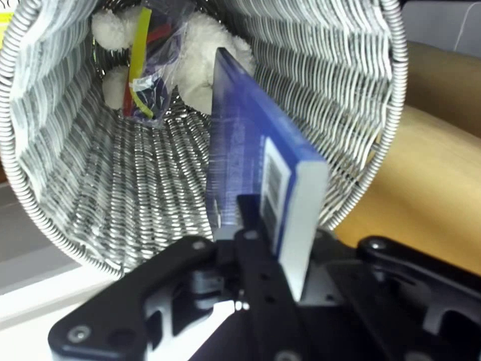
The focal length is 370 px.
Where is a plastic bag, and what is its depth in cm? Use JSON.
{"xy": [164, 15], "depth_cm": 38.3}
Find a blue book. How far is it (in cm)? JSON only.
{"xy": [293, 171], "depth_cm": 10.6}
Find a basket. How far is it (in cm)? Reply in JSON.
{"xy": [106, 174], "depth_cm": 36.4}
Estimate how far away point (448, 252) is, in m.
0.436
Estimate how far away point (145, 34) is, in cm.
39.5
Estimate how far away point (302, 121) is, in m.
0.367
